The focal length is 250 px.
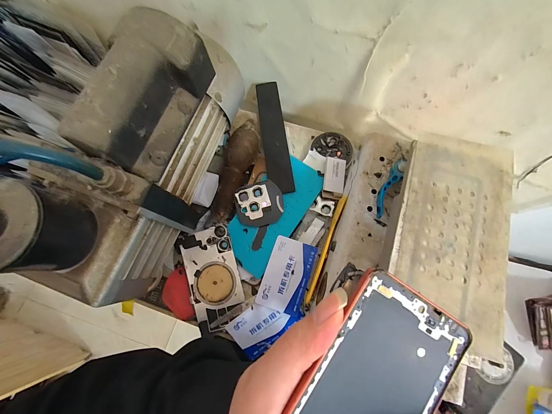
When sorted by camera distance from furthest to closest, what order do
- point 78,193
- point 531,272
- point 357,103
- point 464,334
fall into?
point 531,272, point 357,103, point 78,193, point 464,334

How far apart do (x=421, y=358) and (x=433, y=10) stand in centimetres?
30.1

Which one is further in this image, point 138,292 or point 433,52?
point 433,52

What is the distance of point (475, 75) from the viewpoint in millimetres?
283

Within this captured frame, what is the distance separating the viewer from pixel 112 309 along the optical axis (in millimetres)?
1292

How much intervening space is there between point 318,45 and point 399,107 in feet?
0.481

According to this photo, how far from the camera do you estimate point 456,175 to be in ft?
0.684

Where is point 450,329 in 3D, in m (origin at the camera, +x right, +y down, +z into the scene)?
(0.099, 0.070, 0.142)

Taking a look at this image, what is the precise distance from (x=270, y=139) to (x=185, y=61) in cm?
16.0

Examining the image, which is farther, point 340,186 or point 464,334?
point 340,186

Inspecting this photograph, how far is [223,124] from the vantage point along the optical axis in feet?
0.940

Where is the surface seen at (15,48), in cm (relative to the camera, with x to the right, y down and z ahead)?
(-45.0, -27.4, 43.0)

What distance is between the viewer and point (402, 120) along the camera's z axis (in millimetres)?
379

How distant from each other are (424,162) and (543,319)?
0.742 m

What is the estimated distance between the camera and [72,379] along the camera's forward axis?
0.208m

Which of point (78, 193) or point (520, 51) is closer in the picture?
point (78, 193)

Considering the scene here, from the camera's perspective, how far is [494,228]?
0.196 meters

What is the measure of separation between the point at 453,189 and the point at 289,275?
189mm

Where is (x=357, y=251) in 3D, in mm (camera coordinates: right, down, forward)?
(82, 45, 249)

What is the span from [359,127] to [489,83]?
16.7 centimetres

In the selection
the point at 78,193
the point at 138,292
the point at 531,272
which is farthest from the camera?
the point at 531,272

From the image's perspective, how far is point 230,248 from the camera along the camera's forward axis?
316mm

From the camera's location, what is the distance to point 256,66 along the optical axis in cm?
37.8
